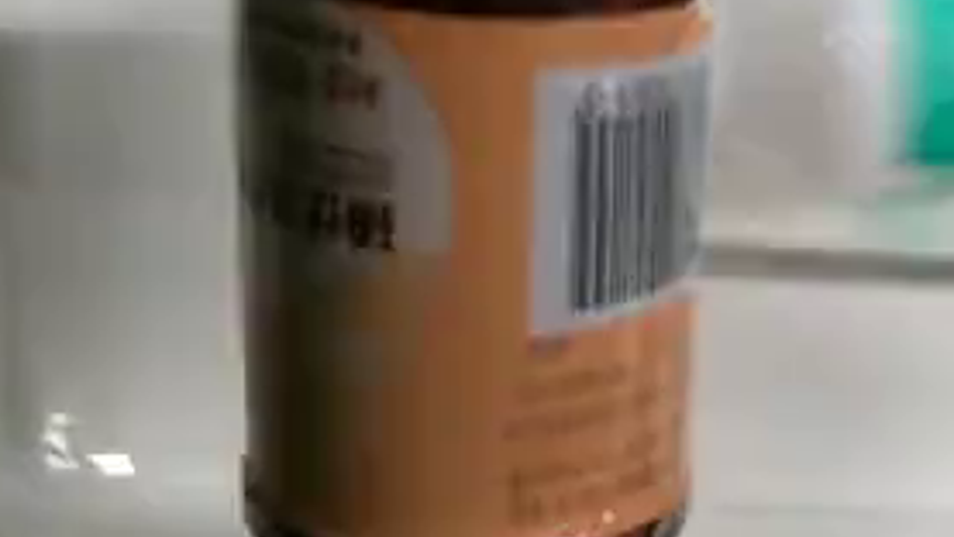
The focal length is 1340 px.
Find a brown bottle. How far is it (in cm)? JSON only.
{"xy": [473, 36], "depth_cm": 10.5}
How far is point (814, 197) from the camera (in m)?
0.197
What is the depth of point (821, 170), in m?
0.193
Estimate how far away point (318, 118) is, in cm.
11.1
